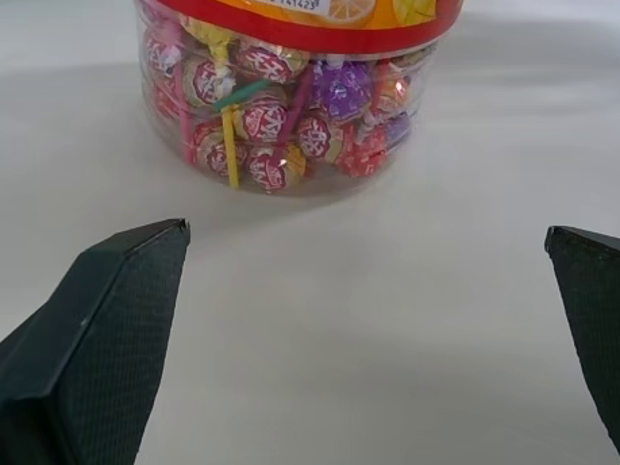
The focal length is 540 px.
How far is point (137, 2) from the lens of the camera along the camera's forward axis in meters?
0.191

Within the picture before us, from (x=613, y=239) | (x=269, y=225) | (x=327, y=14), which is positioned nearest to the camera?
(x=613, y=239)

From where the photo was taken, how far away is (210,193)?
0.231 meters

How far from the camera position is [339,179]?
22.3cm

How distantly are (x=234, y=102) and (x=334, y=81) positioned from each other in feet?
0.125

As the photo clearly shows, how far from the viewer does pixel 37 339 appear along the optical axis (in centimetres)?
6.2

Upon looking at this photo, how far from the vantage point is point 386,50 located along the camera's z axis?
0.580 ft

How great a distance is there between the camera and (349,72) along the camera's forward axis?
181 millimetres

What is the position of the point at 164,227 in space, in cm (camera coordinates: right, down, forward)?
(-2.5, -0.1, 9.2)

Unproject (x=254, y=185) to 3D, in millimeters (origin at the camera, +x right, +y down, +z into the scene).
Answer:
(-23, -20, 225)

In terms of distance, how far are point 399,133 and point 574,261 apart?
0.142 meters

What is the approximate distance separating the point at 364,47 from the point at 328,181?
0.211 ft

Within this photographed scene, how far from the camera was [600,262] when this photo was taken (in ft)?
0.266

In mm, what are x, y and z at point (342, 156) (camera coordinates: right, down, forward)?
(13, -31, 214)

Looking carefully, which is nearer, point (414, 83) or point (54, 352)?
point (54, 352)

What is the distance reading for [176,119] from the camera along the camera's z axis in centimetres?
21.5

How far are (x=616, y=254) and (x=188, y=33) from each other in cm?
15.3

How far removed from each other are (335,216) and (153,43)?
0.100 meters

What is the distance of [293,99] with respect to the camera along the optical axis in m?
0.191

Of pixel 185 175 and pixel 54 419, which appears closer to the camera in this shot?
pixel 54 419

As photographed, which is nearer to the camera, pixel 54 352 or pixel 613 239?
pixel 54 352

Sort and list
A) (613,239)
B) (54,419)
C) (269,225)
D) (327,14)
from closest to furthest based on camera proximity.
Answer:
1. (54,419)
2. (613,239)
3. (327,14)
4. (269,225)
